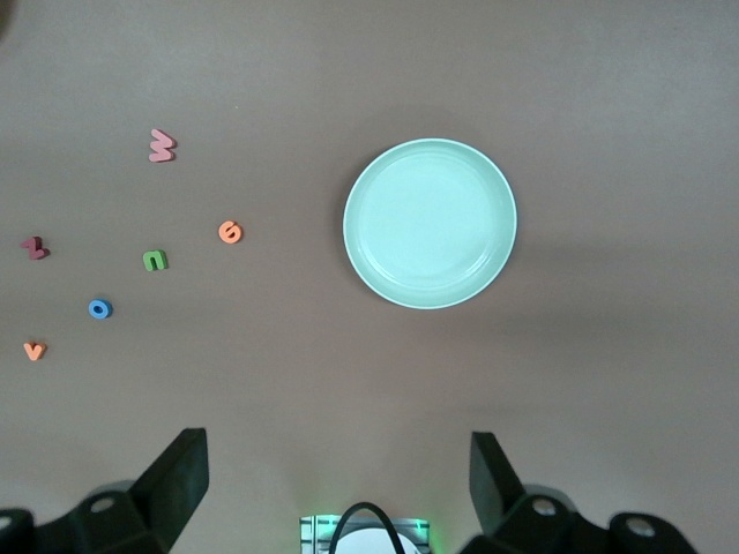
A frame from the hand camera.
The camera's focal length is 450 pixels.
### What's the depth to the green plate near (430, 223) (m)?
0.532 meters

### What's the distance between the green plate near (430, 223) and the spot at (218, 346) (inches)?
12.5 inches

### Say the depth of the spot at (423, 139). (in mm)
507 millimeters

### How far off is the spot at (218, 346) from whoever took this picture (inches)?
23.1 inches

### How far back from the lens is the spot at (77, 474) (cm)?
65.2 centimeters

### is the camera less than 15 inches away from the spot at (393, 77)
No

